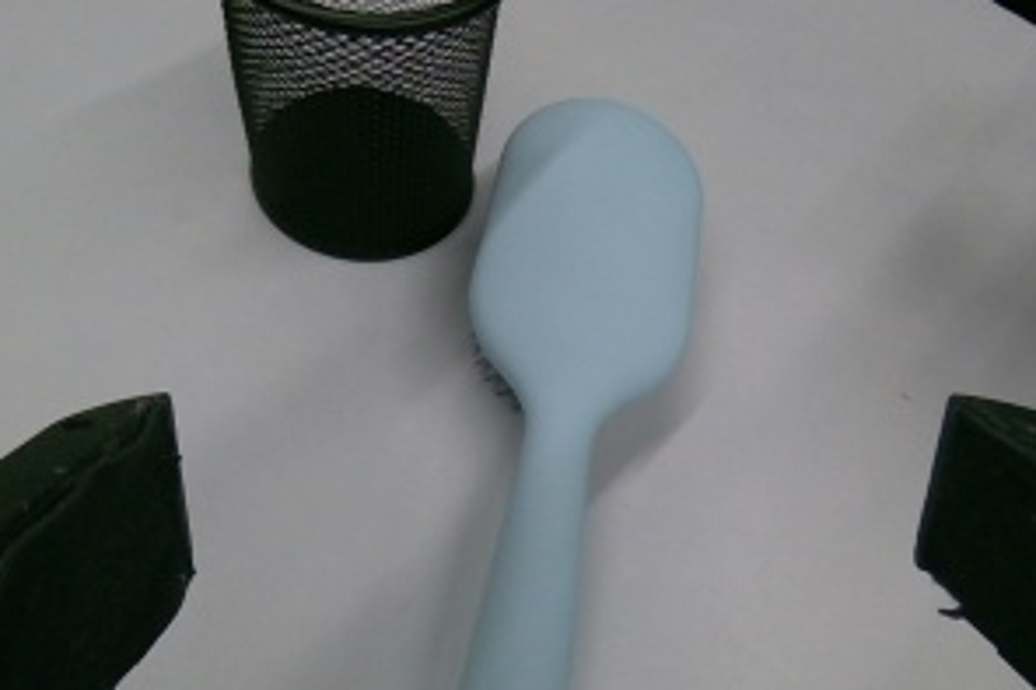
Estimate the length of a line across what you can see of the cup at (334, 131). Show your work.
True span ≈ 7.4 cm
Endpoints: (246, 131), (477, 131)
Span in the image = 477 − 246 = 231 px
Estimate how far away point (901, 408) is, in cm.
28.4
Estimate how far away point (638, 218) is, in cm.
24.5
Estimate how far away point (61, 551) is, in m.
0.06
